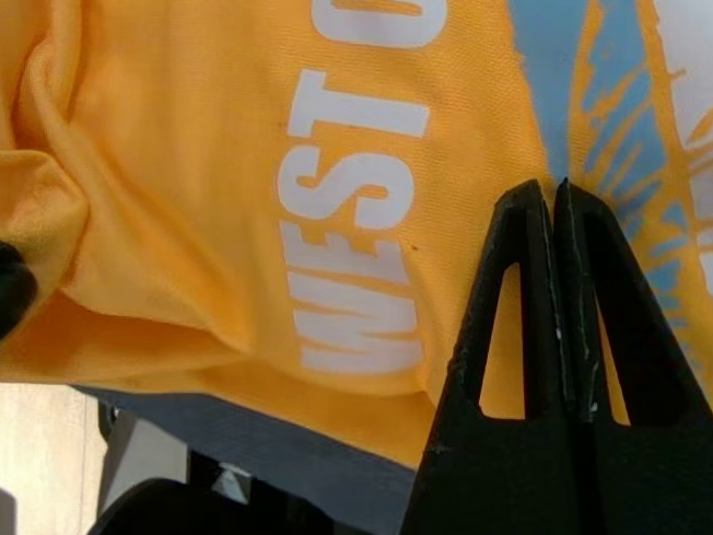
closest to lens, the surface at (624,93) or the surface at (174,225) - The surface at (624,93)
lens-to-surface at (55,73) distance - 0.163 m
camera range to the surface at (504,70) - 0.128 m
